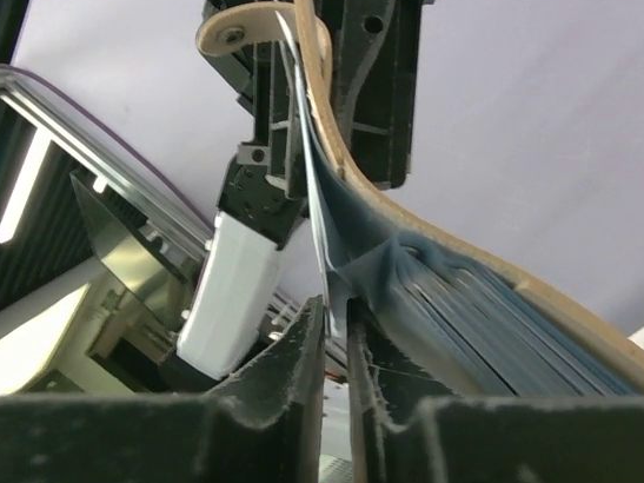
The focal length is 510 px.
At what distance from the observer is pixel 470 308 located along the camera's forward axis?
0.117 m

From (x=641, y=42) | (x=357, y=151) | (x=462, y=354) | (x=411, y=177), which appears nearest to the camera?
(x=462, y=354)

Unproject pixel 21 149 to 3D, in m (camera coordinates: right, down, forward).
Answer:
(-1.812, -0.559, 3.135)

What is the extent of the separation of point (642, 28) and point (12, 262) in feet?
13.952

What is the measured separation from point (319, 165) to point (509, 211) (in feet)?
1.887

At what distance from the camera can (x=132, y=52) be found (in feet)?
2.390

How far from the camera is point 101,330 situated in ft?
15.827

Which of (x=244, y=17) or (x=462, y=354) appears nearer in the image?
(x=462, y=354)

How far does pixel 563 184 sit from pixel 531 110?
101mm

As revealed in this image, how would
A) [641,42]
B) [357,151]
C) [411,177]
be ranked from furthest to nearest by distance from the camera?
[411,177] → [641,42] → [357,151]

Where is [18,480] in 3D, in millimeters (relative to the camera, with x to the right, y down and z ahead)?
(-19, 15, 31)

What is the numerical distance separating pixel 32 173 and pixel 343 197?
146.75 inches

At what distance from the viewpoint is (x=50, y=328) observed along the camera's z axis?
4.552 metres

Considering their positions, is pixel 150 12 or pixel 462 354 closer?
pixel 462 354

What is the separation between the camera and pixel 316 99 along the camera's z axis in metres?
0.145

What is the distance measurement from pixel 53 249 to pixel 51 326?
0.770m

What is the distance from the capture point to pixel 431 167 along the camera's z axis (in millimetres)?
664

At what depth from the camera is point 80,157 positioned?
803 millimetres

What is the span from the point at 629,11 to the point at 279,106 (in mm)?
498

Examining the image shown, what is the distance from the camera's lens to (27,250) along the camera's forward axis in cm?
393.1

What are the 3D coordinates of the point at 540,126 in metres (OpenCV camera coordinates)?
(0.264, -0.138, 0.602)

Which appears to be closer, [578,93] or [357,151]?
[357,151]

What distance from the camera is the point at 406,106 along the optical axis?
220mm
